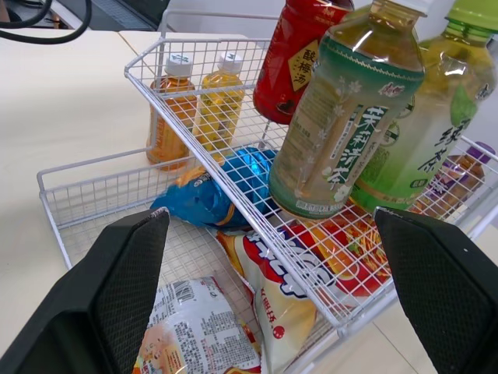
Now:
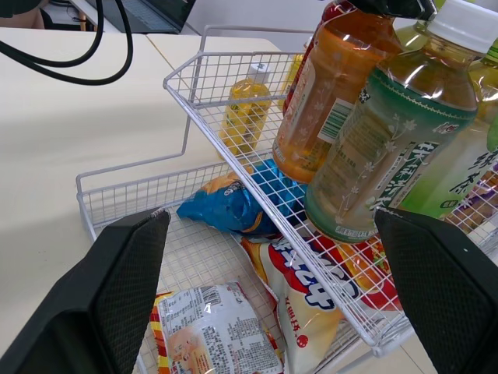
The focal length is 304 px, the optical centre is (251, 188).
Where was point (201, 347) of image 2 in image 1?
[172, 344]
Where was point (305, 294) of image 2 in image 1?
[280, 284]
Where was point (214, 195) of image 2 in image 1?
[185, 187]
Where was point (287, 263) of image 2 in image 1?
[262, 254]
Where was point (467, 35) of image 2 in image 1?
out of view
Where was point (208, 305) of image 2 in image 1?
[181, 300]
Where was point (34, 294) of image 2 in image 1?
out of view
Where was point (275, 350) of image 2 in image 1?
[252, 343]
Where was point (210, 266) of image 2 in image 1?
[185, 262]
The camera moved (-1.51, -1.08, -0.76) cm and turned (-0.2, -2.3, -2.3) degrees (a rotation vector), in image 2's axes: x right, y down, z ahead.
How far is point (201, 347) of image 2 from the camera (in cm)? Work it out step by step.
Match in image 1: (172, 344)
Lens distortion: small
Without the rotation = (172, 344) rotated by (0.2, 2.3, 2.3) degrees = (179, 338)
Parallax in x = 179 - 201 = -22 px
Pixels from centre = 179 - 251 = -72 px
Depth = (focal length × move right - pixels from centre × move ahead) / parallax = (304 × (-1.51) - (-72) × (-0.76)) / (-22) = (-459.04 - 54.72) / (-22) = -513.76 / (-22) = 23.4 cm
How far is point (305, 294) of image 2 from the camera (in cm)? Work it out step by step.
Match in image 1: (280, 284)
Lens distortion: small
Without the rotation = (280, 284) rotated by (0.2, 2.3, 2.3) degrees = (288, 285)
Parallax in x = 288 - 305 = -17 px
Pixels from centre = 288 - 251 = 37 px
Depth = (focal length × move right - pixels from centre × move ahead) / parallax = (304 × (-1.51) - 37 × (-0.76)) / (-17) = (-459.04 - (-28.12)) / (-17) = -430.92 / (-17) = 25.3 cm
